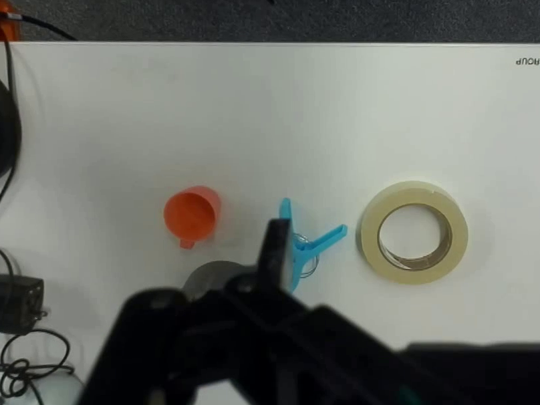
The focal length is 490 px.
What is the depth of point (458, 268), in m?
0.58
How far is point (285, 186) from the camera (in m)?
0.56
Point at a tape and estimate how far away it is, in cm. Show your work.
Pixel: (424, 269)
Opposite edges: (366, 259), (458, 207)
Apparent size = √((458 − 366)² + (259 − 207)²) = 106 px
True size ≈ 11.7 cm
Depth = focal length × true size ÷ apparent size = 490 × 11.7 ÷ 106 = 54.1 cm
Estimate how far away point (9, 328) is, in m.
0.57
